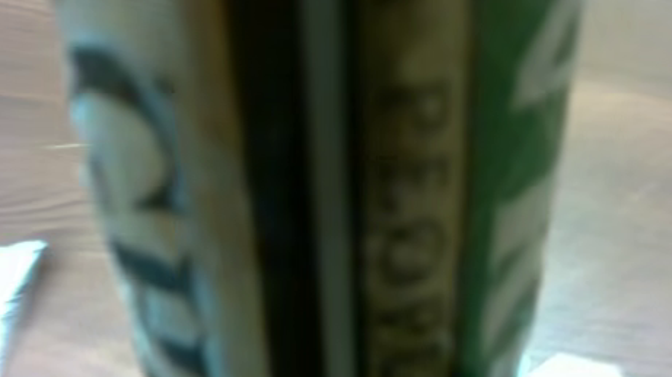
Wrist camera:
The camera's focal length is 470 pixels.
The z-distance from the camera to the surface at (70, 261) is 44.4 cm.
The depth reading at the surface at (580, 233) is 41.0 cm.
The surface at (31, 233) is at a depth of 46.0 cm.
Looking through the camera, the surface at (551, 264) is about 40.2 cm away.
